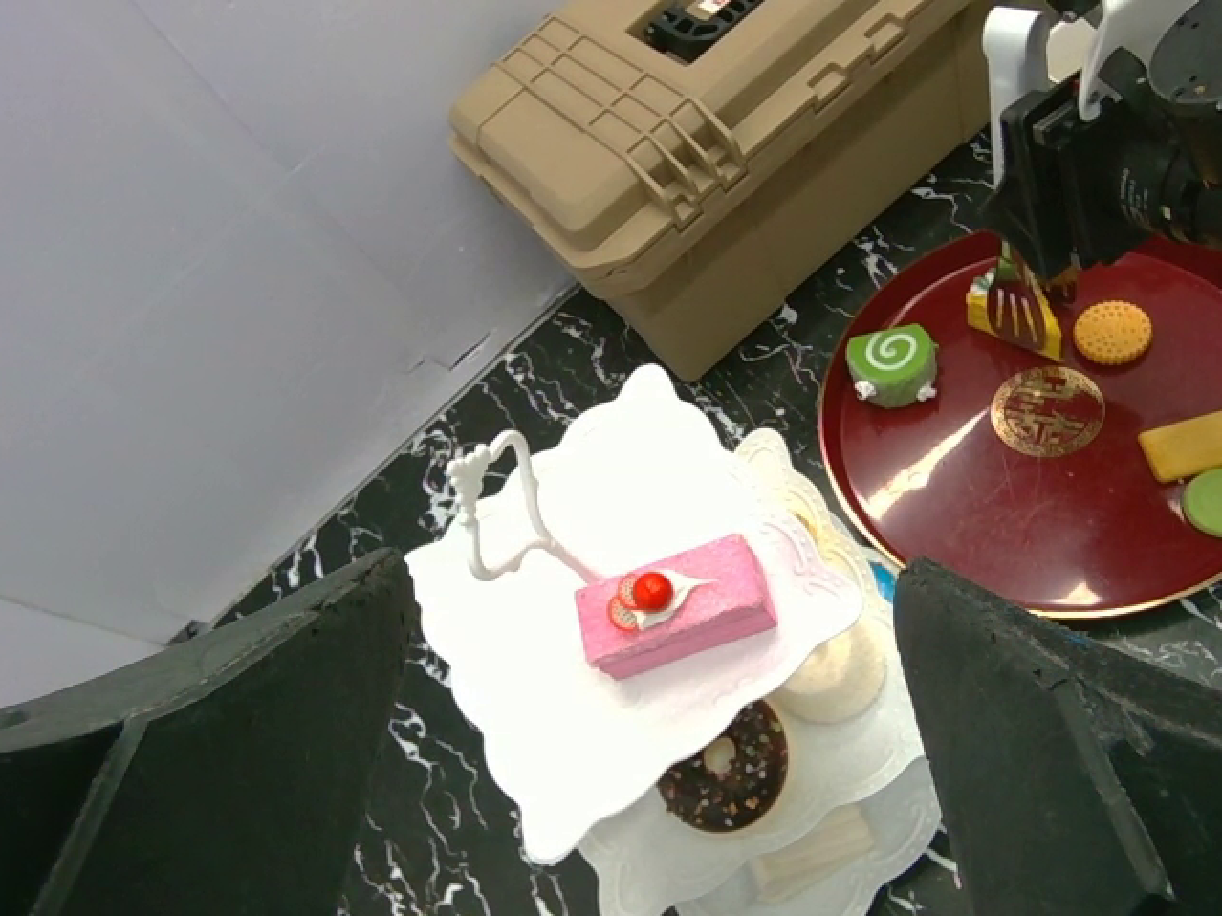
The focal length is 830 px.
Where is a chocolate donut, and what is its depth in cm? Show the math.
Position in the image: (721, 785)
Edge pixels: (681, 820), (784, 737)
Apparent size = √((784 - 681)² + (820 - 737)²) = 132 px
Physical size ≈ 6.0 cm
Depth = focal length × physical size / apparent size = 830 × 6.0 / 132 = 37.7 cm
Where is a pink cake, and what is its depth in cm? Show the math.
Position in the image: (687, 603)
Edge pixels: (583, 639), (764, 577)
Apparent size = √((764 - 583)² + (639 - 577)²) = 191 px
Physical size ≈ 6.6 cm
Depth = focal length × physical size / apparent size = 830 × 6.6 / 191 = 28.7 cm
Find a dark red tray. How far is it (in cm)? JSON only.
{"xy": [1058, 530], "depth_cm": 51.9}
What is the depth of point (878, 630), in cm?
39.8
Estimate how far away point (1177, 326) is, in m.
0.548
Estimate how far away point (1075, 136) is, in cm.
37.8
